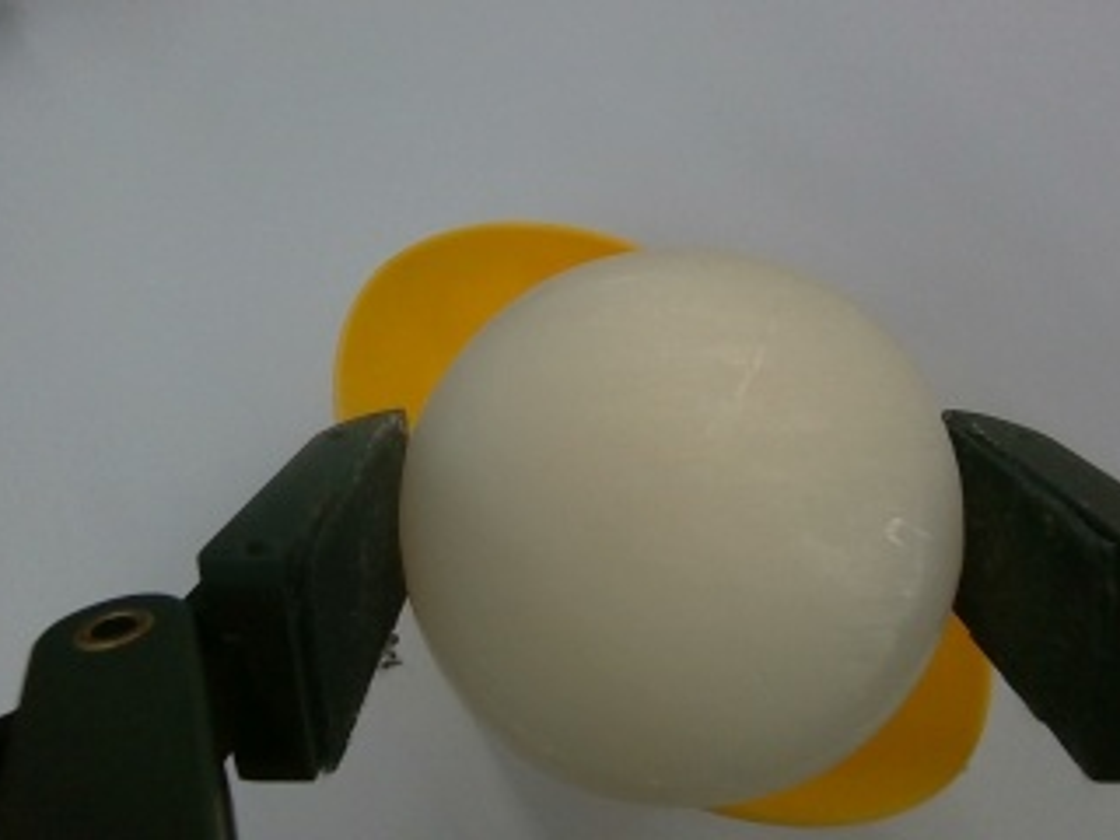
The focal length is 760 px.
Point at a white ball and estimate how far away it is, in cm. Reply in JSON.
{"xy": [680, 502], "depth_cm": 8.1}
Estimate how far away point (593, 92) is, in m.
0.229
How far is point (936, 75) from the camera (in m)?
0.213
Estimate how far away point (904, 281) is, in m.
0.193
